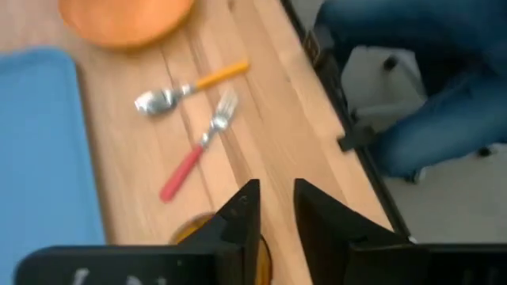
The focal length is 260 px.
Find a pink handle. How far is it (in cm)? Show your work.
Pixel: (173, 184)
Edges: (162, 200), (200, 145)
Span in pixels = √((200 - 162)² + (200 - 145)²) = 67 px
Real span ≈ 9.9 cm
Depth = focal length × real span / span in pixels = 260 × 9.9 / 67 = 38.4 cm
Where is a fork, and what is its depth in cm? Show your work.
Pixel: (220, 119)
Edges: (166, 201), (235, 96)
Span in pixels = √((235 - 166)² + (201 - 96)²) = 126 px
Real span ≈ 19.6 cm
Depth = focal length × real span / span in pixels = 260 × 19.6 / 126 = 40.4 cm
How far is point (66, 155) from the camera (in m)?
0.40
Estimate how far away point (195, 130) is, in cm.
40.8
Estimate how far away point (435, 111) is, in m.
0.69
